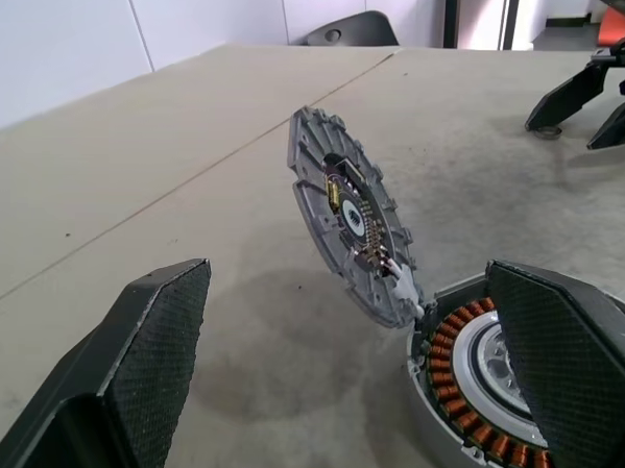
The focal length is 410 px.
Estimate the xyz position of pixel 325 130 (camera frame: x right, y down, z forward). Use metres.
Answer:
(0.005, -0.039, 0.158)

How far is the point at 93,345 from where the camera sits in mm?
64

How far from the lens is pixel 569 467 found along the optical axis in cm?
7.0

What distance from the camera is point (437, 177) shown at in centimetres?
29.2

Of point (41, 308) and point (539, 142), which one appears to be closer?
point (41, 308)

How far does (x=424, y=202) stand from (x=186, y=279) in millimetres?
208

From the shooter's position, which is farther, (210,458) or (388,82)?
(388,82)

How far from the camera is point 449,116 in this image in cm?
37.8

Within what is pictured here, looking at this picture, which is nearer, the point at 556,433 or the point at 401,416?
the point at 556,433

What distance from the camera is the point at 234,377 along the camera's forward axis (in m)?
0.181

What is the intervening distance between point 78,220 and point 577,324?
34.0 centimetres

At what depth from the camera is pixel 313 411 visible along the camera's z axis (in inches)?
6.42

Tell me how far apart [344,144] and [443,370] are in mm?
98

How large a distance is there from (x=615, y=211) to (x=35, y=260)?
370mm

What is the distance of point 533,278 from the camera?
82mm

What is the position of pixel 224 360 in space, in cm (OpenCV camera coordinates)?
(-4.0, 5.8, 18.9)

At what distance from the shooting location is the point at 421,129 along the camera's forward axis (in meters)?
0.362

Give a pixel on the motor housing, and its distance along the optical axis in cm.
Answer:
[434, 430], 13.6 cm
